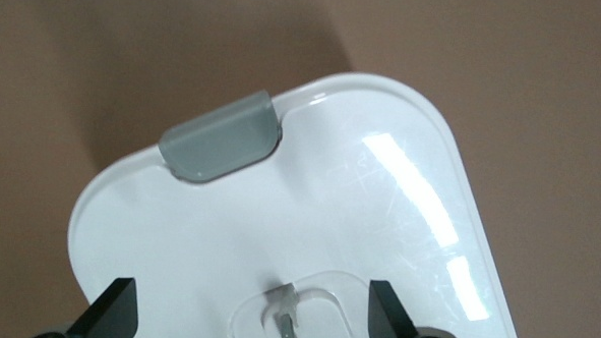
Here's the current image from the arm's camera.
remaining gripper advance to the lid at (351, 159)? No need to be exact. 0.08 m
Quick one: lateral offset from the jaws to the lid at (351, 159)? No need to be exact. right: 0.05 m
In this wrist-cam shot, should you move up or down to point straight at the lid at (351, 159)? up
